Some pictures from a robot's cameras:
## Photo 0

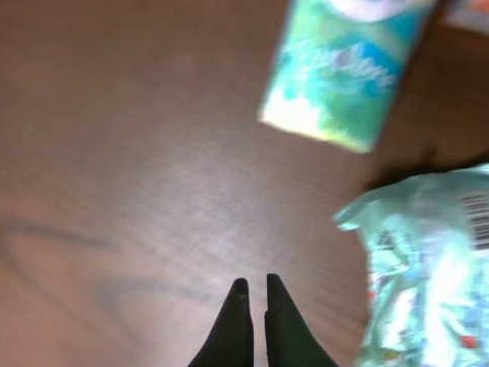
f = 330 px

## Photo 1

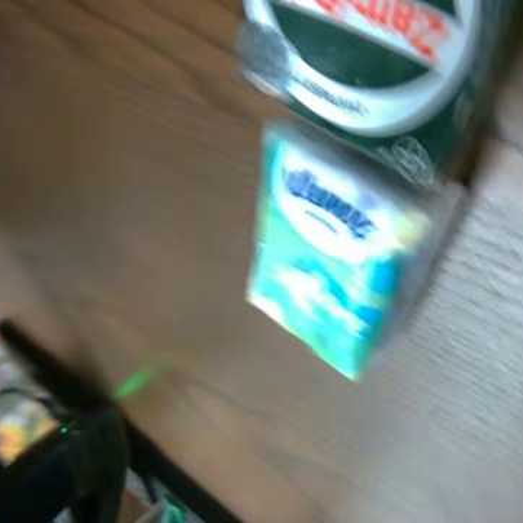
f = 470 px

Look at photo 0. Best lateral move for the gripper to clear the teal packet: left.
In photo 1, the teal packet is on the right.
